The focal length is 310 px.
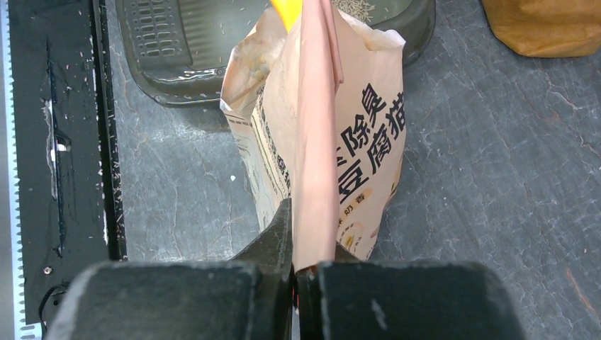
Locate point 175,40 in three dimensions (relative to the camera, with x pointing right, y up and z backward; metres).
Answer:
(-0.139, 0.147, -0.340)

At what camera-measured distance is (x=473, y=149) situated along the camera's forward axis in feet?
1.26

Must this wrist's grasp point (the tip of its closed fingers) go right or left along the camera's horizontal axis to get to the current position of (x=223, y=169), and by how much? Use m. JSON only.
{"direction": "left", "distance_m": 0.096}

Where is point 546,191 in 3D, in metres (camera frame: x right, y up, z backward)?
(0.306, -0.026, -0.374)

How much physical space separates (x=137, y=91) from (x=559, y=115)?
0.55 metres

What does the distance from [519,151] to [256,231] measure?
0.35m

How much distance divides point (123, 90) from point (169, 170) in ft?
0.43

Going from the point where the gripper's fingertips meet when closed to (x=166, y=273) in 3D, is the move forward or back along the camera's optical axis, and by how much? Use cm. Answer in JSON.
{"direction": "back", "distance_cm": 11.5}

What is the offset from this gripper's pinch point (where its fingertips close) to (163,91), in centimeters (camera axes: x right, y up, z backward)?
(-14.7, 10.5, -18.5)

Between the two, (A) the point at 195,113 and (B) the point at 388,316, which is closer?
(B) the point at 388,316

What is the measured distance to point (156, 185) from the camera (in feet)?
1.31

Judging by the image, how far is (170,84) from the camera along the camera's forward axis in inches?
12.92

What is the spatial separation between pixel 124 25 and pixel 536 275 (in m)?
0.56

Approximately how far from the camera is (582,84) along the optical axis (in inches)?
15.18

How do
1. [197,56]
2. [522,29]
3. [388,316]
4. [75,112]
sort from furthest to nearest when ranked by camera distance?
1. [75,112]
2. [522,29]
3. [197,56]
4. [388,316]

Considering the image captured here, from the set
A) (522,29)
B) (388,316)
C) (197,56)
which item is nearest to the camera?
(388,316)

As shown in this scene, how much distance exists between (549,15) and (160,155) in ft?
1.61

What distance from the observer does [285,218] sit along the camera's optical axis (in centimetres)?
11.5

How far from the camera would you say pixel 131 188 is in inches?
15.78

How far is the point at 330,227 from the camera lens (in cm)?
7.7

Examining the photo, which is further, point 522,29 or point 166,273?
point 522,29

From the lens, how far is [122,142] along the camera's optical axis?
1.337ft

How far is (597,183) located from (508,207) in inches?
4.39

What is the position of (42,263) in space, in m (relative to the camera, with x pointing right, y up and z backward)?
(-0.332, -0.119, -0.391)

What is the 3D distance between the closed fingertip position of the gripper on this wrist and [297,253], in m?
0.07

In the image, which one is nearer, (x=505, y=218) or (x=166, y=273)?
(x=166, y=273)

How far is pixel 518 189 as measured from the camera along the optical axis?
1.234 feet
